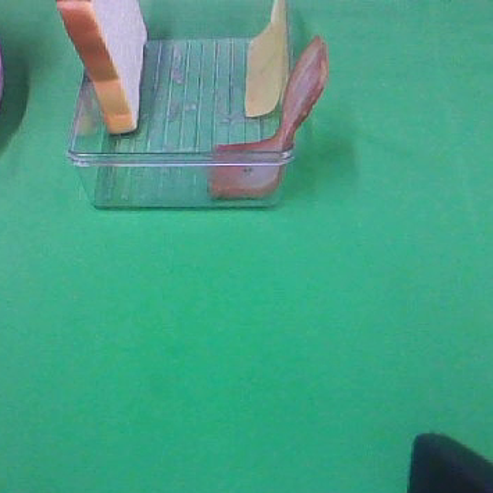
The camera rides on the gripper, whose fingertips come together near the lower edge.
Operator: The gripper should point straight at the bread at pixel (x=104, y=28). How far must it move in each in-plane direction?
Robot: 2.7 centimeters left / 8.0 centimeters up
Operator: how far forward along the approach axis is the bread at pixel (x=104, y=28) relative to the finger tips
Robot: About 34.9 centimeters
